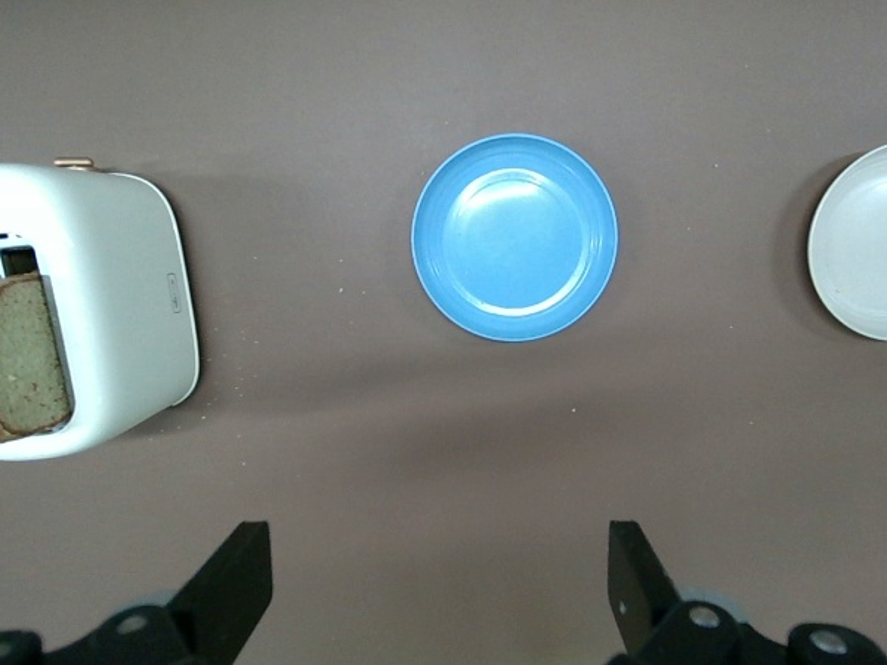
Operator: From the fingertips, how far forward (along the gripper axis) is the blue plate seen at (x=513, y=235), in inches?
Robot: 16.3 inches in the pointing direction.
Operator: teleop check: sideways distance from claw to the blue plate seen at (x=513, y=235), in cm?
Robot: It comes to 4.5 centimetres to the right.
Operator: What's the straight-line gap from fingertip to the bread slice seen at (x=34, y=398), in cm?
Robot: About 38.0 centimetres straight-line.
